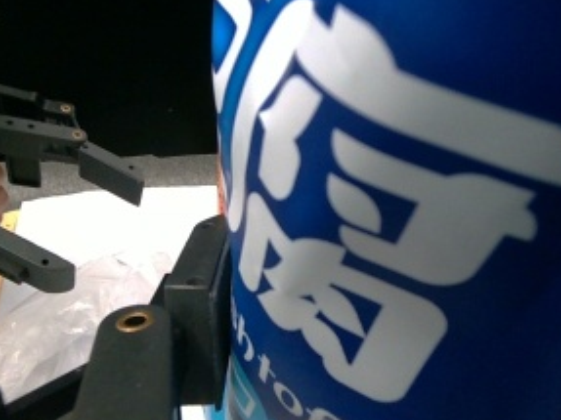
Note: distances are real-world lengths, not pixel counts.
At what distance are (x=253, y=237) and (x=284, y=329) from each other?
1.5cm

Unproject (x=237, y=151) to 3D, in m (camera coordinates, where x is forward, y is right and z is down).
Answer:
(0.065, -0.007, -0.009)

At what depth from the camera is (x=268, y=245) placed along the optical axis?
0.062 m

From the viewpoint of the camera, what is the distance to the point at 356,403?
0.063 m

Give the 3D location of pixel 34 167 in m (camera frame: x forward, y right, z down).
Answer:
(0.240, -0.140, -0.024)

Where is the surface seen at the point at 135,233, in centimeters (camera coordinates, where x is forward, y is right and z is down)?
(35.7, -12.1, 2.0)

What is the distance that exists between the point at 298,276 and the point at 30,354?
0.249m

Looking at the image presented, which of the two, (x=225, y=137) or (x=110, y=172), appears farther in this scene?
(x=110, y=172)

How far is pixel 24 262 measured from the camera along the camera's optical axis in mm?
181

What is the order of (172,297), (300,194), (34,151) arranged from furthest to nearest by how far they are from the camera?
(34,151)
(172,297)
(300,194)

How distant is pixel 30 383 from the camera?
0.241 m

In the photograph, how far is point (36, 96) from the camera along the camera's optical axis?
9.33 inches

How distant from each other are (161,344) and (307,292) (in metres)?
0.026

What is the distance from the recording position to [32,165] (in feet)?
0.785

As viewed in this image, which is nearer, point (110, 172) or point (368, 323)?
point (368, 323)

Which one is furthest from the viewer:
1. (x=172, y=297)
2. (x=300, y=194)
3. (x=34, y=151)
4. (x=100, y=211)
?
(x=100, y=211)

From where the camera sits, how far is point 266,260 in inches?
2.51

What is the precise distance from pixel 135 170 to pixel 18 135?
6.0cm

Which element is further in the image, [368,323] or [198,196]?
[198,196]

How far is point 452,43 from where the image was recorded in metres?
0.040

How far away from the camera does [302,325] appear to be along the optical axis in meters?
0.063

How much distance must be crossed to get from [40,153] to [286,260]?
213mm

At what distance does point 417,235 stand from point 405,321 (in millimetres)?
12
